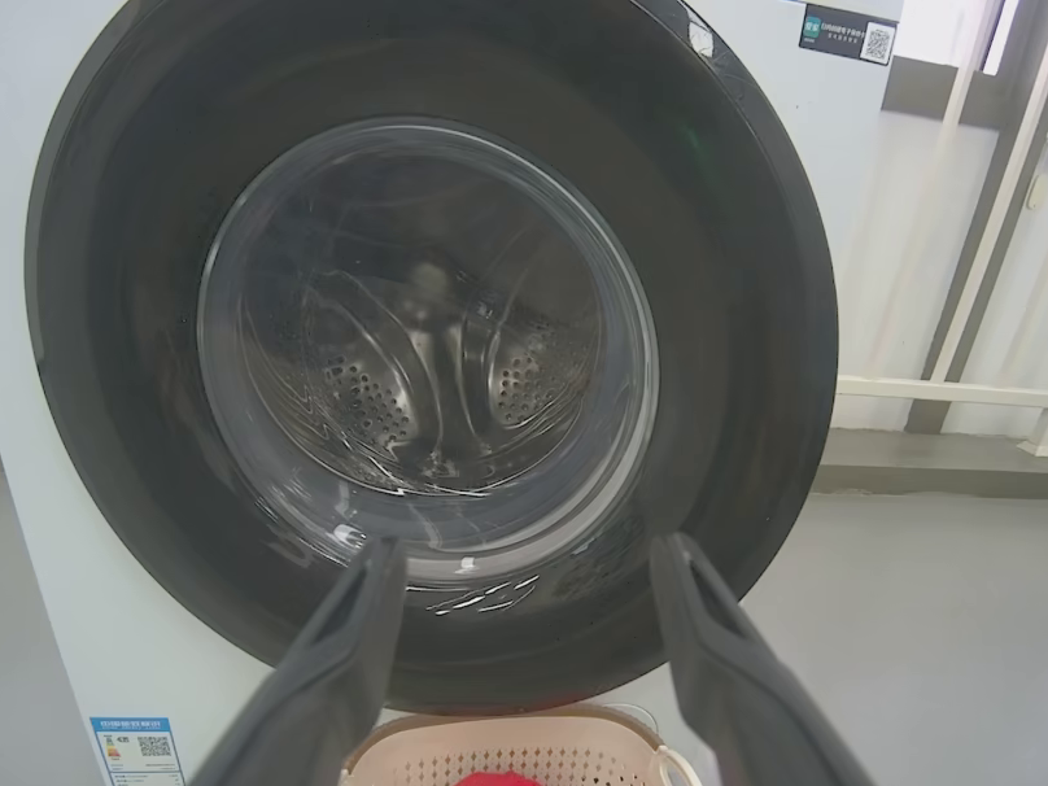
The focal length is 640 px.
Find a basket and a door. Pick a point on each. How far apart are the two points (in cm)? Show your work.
Basket: pixel (540, 764), depth ~ 60.4 cm
Door: pixel (114, 324), depth ~ 38.2 cm
Offset across the image ~ 45.5 cm
Depth offset = 60.4 - 38.2 = 22.2 cm
Total distance = sqrt(offset across the image**2 + depth offset**2) = sqrt(45.5**2 + 22.2**2) = 50.6 cm
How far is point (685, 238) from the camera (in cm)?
38.1
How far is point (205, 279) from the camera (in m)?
0.41
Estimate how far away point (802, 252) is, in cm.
34.3
